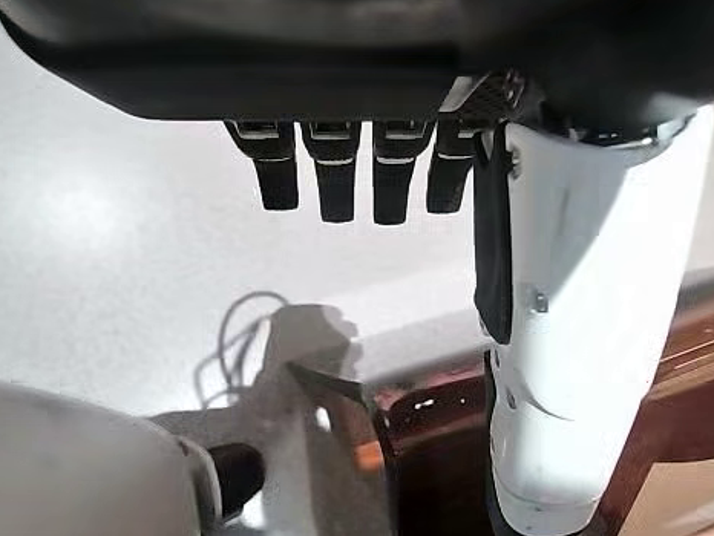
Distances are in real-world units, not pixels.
the spot at (94, 259) → the spot at (68, 348) length	10 centimetres
the spot at (302, 522) camera range	49 centimetres
estimated depth of the spot at (68, 348)	50 centimetres
more distant: the spot at (252, 460) or the spot at (360, 204)	The spot at (360, 204)
measured depth of the spot at (77, 253)	53 centimetres
the spot at (94, 259) distance from viewpoint	53 centimetres
